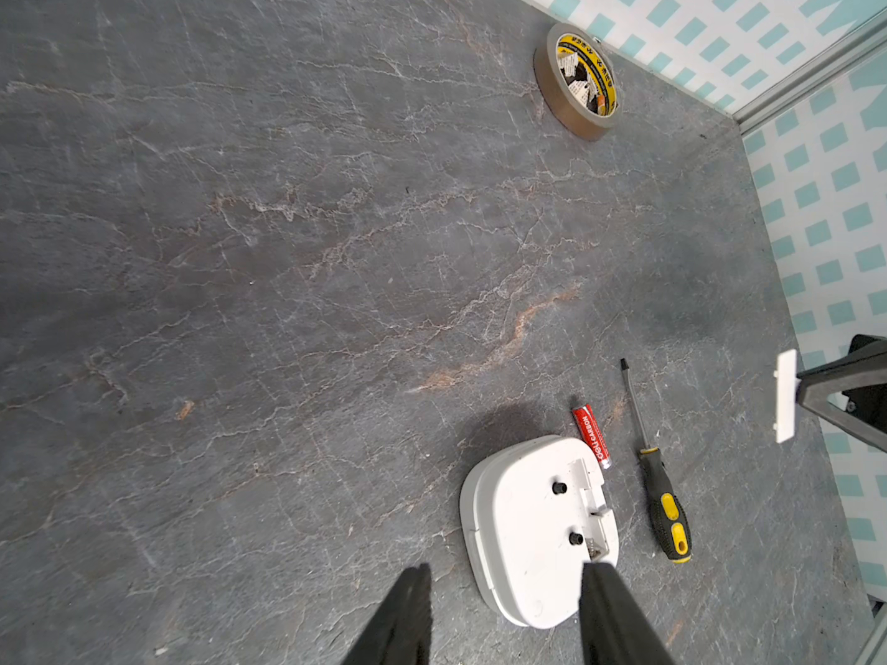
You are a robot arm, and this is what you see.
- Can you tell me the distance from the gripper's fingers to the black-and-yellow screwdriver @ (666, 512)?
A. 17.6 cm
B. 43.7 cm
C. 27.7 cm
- C
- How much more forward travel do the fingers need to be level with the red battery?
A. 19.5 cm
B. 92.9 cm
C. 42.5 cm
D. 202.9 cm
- A
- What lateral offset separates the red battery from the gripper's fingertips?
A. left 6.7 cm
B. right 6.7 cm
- B
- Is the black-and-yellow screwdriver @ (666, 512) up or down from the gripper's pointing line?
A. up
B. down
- B
